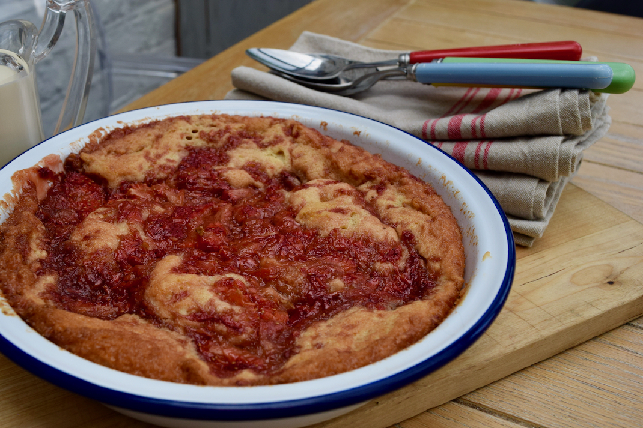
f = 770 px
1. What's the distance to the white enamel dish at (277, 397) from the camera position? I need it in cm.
29.4 cm
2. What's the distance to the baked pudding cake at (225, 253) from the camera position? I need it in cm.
39.2 cm
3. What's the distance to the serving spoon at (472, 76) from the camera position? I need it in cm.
46.2 cm
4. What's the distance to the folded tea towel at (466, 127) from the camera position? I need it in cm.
45.7 cm
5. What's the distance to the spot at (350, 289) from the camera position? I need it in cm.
37.4 cm
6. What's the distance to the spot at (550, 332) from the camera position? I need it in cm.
36.6 cm
